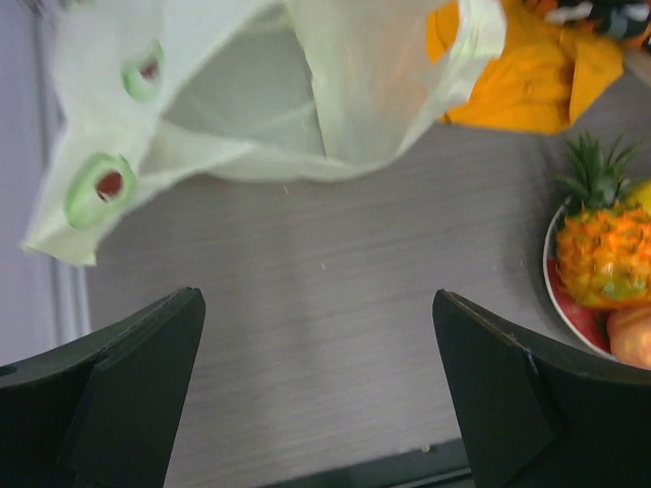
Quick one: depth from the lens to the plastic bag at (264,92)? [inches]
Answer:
19.8
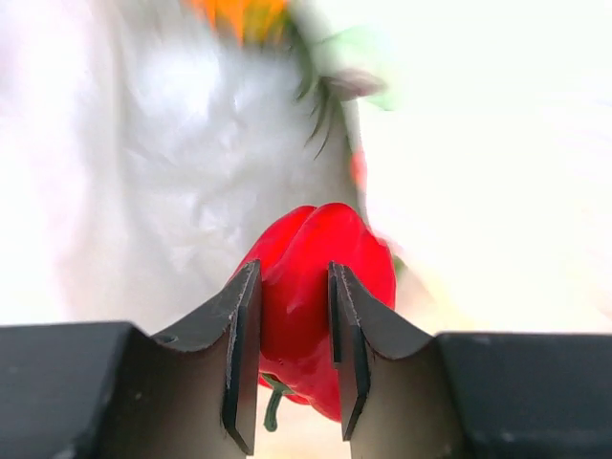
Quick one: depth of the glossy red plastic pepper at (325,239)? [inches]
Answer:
6.2
